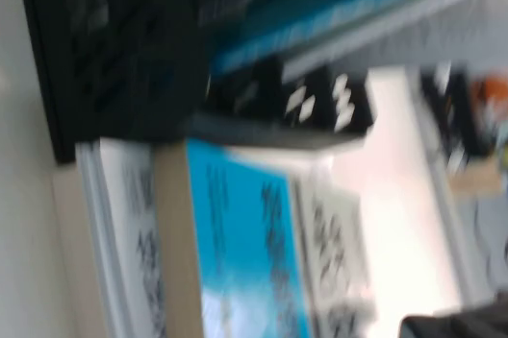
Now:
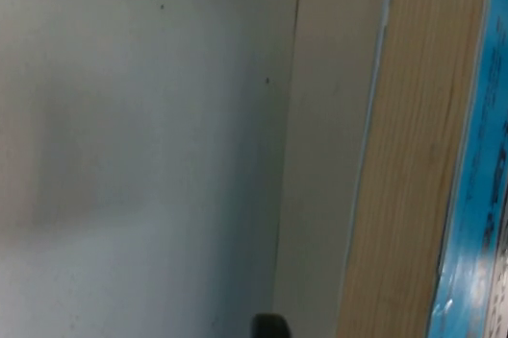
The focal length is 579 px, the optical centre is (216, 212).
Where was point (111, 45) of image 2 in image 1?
out of view
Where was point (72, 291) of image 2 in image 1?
out of view
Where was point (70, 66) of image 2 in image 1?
out of view
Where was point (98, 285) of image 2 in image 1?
out of view
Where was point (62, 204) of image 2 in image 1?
out of view
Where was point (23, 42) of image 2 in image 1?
out of view
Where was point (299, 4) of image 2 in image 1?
[54, 184]
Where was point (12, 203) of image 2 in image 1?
out of view
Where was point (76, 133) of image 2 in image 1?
out of view
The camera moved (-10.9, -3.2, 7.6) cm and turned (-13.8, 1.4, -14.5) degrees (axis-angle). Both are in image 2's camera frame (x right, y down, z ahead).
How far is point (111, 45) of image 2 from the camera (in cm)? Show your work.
Same point in image 1: out of view, so can't triangulate
Depth by eye ≈ 14.4 cm
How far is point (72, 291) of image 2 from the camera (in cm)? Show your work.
Same point in image 1: out of view, so can't triangulate
Depth by eye ≈ 14.0 cm
